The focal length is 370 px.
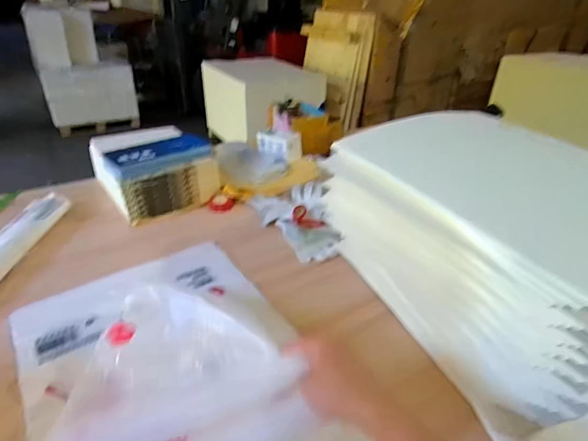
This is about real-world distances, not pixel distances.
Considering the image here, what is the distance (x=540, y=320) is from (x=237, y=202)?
810mm

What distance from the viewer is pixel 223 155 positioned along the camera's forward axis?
1.245m

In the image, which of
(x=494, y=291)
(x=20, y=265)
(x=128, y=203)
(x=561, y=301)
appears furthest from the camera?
(x=128, y=203)

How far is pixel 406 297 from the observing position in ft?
2.081

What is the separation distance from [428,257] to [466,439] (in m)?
0.292

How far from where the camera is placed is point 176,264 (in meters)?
0.829

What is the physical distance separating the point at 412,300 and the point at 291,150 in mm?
755

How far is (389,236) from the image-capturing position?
599mm

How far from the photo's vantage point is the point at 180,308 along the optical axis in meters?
0.575

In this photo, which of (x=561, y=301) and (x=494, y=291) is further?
(x=494, y=291)

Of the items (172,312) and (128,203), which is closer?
(172,312)

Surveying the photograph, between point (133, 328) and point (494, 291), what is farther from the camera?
point (133, 328)

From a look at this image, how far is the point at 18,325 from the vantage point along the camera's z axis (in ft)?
2.190

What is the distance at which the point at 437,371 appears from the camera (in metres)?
0.613

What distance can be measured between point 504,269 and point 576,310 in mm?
79

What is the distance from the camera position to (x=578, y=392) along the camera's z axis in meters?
0.385

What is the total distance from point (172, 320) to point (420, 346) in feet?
1.378

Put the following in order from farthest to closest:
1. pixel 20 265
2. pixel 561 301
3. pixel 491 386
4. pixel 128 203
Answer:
1. pixel 128 203
2. pixel 20 265
3. pixel 491 386
4. pixel 561 301

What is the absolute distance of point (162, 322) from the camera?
22.65 inches

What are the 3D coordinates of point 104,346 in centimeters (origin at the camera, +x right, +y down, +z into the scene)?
(-28.7, 19.0, 56.8)

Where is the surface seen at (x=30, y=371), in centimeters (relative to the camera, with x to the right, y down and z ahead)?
(-41.9, 24.0, 59.8)

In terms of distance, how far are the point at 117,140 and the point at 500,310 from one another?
1.148m

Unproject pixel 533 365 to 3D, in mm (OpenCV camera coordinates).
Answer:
(268, 162, 411)
